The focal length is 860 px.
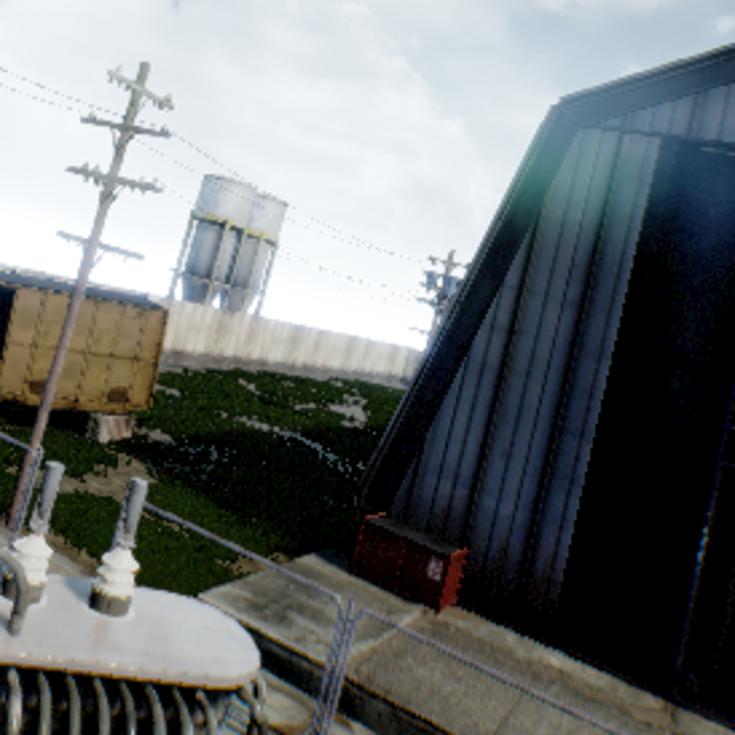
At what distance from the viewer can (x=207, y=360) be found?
172 feet

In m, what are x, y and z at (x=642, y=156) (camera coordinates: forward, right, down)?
(19.17, 5.77, -4.64)

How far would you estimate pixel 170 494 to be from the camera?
2268 cm

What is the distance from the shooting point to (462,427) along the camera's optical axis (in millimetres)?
20350

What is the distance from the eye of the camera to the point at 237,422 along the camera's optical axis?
35.6m

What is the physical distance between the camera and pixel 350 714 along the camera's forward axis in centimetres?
1440

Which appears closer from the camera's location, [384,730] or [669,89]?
[384,730]

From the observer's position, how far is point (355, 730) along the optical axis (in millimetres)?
14020

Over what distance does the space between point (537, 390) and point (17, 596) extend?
14.9 m

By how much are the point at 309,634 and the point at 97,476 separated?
924cm

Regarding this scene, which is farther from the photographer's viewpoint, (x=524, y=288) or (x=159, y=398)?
(x=159, y=398)

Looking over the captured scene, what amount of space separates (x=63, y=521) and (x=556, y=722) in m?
9.51

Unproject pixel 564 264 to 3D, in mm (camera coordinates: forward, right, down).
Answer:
(19666, 4143, -2409)

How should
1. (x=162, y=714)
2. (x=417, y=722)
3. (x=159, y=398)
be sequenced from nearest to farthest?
(x=162, y=714), (x=417, y=722), (x=159, y=398)

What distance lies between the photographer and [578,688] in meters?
17.6

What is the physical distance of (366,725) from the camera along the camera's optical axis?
14315 millimetres

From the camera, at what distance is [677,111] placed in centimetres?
1896

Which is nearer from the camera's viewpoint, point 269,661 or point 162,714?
point 162,714

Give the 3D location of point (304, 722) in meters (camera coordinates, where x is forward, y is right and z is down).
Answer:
(13.66, -1.05, 4.84)

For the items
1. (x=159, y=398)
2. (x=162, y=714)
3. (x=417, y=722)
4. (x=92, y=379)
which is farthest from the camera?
(x=159, y=398)

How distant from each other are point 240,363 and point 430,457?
3708cm

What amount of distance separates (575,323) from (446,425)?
11.7 feet

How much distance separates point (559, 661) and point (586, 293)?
23.2ft
